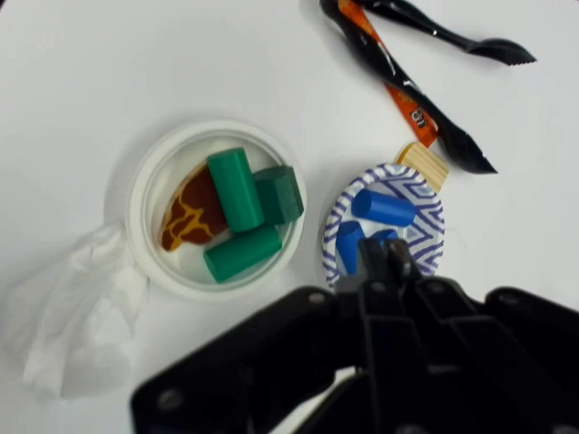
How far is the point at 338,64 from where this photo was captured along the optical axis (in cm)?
42.3

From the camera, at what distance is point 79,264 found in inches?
12.14

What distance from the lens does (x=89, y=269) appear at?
0.31 metres

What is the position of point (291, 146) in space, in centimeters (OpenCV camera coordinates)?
(0.2, -6.6, 40.9)

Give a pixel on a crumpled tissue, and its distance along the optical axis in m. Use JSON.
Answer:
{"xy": [79, 325], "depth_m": 0.303}

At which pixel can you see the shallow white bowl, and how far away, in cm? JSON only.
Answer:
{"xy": [137, 202], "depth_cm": 32.9}

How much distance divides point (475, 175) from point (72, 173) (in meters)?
0.45

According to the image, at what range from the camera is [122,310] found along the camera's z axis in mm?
330

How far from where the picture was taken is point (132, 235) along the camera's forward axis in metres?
0.33

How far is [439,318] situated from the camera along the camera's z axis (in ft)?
0.37

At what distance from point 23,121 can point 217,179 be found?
5.23 inches

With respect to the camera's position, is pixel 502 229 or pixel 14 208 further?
pixel 502 229

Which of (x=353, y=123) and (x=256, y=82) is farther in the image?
(x=353, y=123)

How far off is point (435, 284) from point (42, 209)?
0.28 meters

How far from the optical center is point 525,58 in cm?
51.3

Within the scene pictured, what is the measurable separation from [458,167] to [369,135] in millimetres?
143

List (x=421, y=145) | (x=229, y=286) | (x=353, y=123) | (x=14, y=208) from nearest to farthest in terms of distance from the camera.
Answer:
(x=14, y=208) < (x=229, y=286) < (x=353, y=123) < (x=421, y=145)

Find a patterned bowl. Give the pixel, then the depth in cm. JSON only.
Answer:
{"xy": [433, 231], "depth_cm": 45.3}

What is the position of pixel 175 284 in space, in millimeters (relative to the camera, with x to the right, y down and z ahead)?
(-90, 53, 353)

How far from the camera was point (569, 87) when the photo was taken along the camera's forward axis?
626 mm
